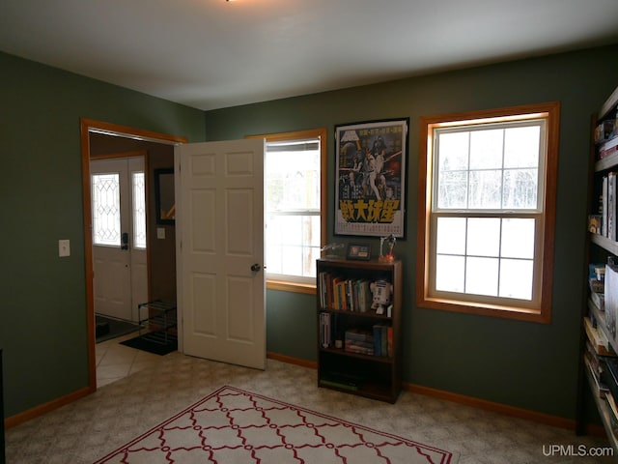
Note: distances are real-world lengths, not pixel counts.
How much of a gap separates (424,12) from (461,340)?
2203 millimetres

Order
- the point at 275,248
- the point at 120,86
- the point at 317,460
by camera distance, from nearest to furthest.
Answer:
the point at 317,460 → the point at 120,86 → the point at 275,248

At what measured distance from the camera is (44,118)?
8.68 feet

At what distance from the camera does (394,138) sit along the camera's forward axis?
3.00m

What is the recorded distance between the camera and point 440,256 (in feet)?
9.82

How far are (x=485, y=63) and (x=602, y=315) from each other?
5.73ft

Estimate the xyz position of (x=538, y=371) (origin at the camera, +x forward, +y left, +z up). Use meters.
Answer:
(2.61, -1.57, -0.95)

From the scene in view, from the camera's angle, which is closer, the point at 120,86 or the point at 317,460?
the point at 317,460

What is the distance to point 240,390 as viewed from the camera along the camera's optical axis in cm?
304

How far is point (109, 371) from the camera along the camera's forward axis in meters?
3.39

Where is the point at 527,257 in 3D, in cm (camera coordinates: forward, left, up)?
(268, -154, -18)

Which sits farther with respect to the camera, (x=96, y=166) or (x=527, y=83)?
(x=96, y=166)

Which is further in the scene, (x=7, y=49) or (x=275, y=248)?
(x=275, y=248)

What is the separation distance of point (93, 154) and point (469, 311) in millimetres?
4653

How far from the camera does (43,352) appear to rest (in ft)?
8.79

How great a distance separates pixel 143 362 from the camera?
11.7ft

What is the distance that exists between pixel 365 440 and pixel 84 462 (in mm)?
1645

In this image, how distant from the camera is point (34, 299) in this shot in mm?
2623

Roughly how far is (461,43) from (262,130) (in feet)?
6.26

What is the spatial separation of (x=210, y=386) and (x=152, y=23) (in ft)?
8.52

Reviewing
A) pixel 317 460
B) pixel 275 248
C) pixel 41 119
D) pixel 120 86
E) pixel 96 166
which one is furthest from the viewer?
pixel 96 166

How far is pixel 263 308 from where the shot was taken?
11.0 feet

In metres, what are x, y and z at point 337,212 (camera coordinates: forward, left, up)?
(3.27, -0.24, 0.17)
